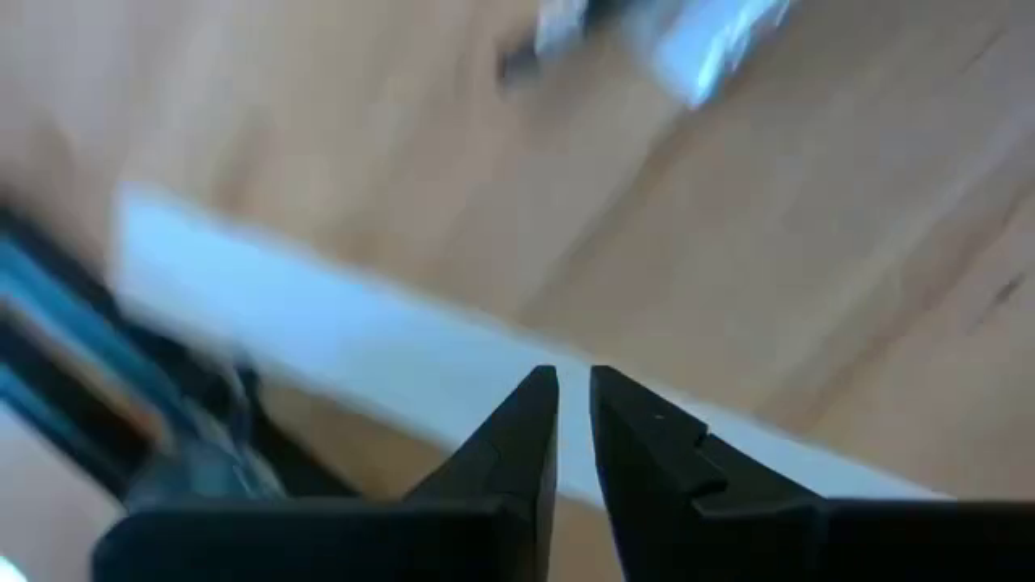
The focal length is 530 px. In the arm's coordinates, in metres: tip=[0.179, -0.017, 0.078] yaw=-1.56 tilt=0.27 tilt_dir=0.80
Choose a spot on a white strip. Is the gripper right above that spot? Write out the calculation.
White strip: pixel (418, 362)
Going straight down, the gripper lands at: (596, 309)
Error right in the image ≈ -0.072 m
Error up in the image ≈ -0.025 m
Image right, in the arm's axes = (cos(yaw), sin(yaw)) = (cos(-1.56), sin(-1.56)) = (0.011, -1.000)
Image up, in the arm's axes = (-sin(yaw), cos(yaw)) = (1.000, 0.011)
Move = error right × image right + error up × image up = -0.072 × (0.011, -1.000) + (-0.025) × (1.000, 0.011) = (-0.026, 0.072) m
Target = tip + move = (0.179, -0.017) + (-0.026, 0.072) = (0.153, 0.055) m
Distance to move = √((-0.026)² + 0.072²) = 0.077 m
Lined up (within 0.02 m)? 0.077 ≥ 0.02, so no
